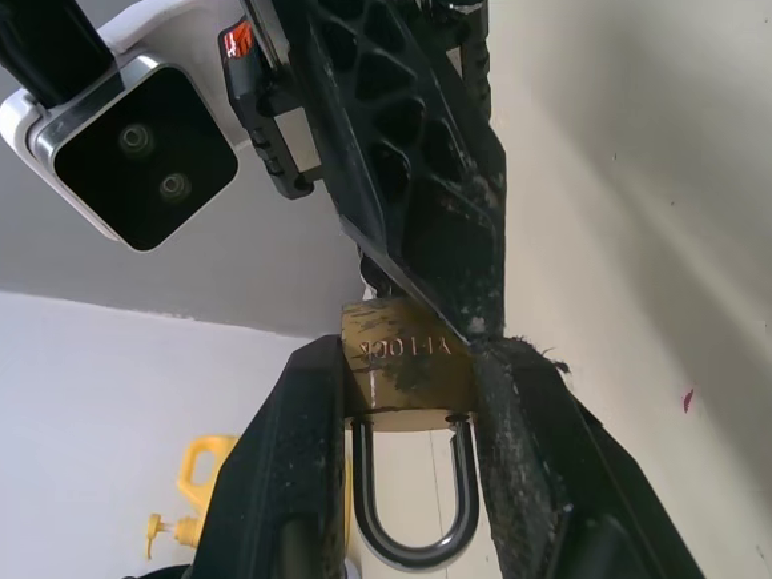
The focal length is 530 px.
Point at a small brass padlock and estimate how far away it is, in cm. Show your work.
Pixel: (411, 382)
Edge pixels: (406, 299), (416, 570)
Apparent span = sqrt((416 - 406)**2 + (570 - 299)**2) = 271 px
Real span ~ 4.7 cm
Distance = focal length * real span / apparent span = 530 * 4.7 / 271 = 9.2 cm
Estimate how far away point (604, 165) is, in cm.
21.9
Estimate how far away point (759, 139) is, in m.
0.145
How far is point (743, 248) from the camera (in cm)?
14.6
